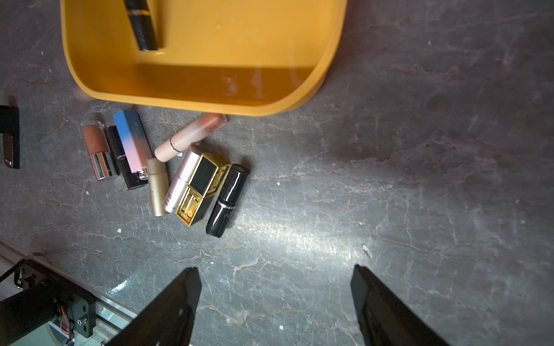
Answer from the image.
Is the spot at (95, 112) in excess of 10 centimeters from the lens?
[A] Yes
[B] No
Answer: A
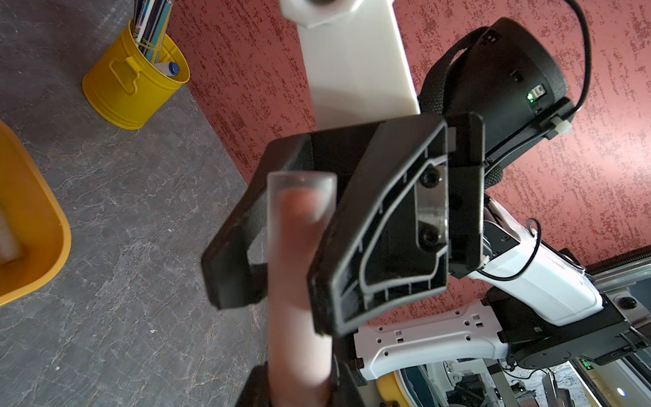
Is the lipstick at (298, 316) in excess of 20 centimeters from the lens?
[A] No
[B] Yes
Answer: A
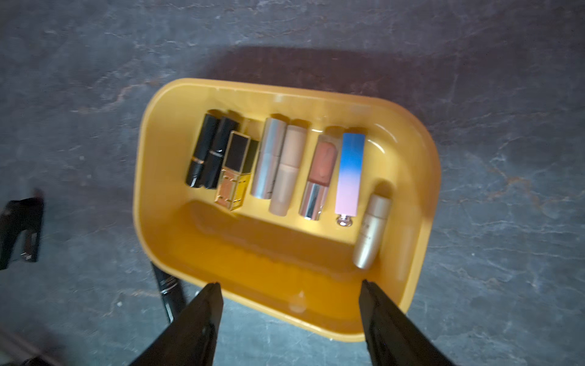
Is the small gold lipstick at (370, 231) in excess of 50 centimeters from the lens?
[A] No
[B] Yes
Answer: A
